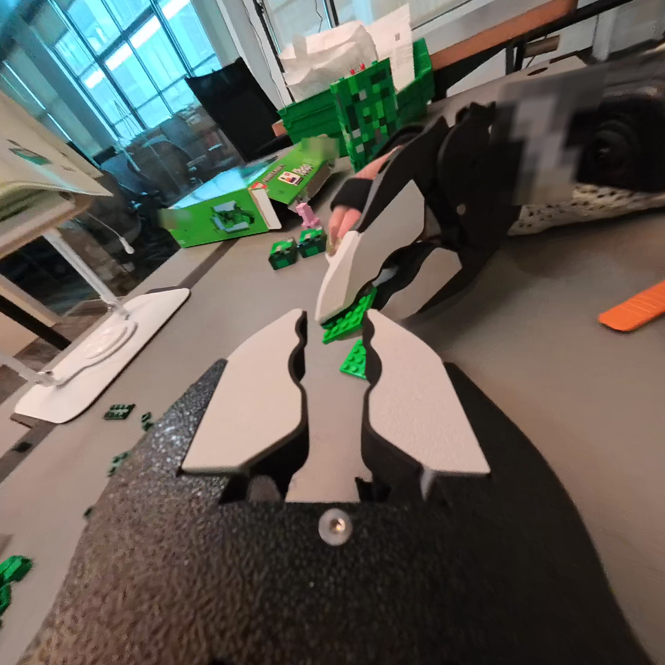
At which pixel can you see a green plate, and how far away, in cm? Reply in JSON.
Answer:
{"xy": [345, 322], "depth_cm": 15.7}

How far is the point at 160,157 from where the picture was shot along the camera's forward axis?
310.1cm

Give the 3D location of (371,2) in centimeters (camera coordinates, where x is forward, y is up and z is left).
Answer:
(294.6, 348.7, -41.1)

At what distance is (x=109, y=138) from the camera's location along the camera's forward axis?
5.00 metres

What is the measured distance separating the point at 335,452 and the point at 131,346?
334 mm

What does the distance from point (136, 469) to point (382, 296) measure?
139 mm

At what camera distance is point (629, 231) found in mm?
207

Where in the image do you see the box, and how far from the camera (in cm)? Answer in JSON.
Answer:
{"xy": [230, 212], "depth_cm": 48.6}

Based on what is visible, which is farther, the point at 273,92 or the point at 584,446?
the point at 273,92

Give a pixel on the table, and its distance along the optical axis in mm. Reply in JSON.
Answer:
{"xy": [539, 396], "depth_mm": 152}

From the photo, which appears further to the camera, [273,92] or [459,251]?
[273,92]

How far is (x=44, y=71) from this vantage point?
14.471ft

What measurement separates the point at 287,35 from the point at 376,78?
14.790 ft

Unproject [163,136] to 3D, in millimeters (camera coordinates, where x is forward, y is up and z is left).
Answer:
(3218, 2259, 1944)

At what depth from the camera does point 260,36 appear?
3339 mm

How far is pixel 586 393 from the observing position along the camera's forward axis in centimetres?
14.5

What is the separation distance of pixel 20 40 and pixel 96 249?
4392 millimetres

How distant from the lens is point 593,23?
7.953ft

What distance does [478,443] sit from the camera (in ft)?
0.22

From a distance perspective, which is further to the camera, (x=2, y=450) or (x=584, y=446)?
(x=2, y=450)
